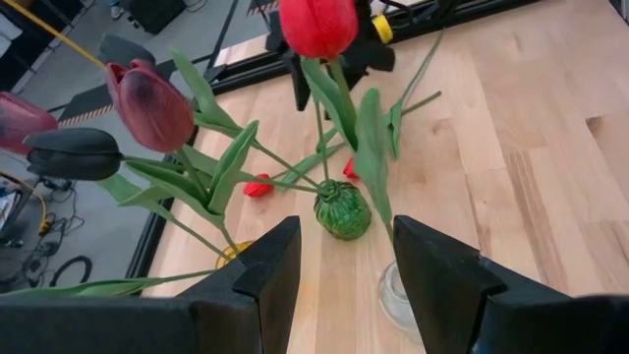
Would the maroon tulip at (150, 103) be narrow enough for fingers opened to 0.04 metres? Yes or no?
Yes.
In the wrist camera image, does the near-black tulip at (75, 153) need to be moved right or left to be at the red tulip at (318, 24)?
right
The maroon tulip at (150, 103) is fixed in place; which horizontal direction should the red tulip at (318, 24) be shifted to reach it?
left
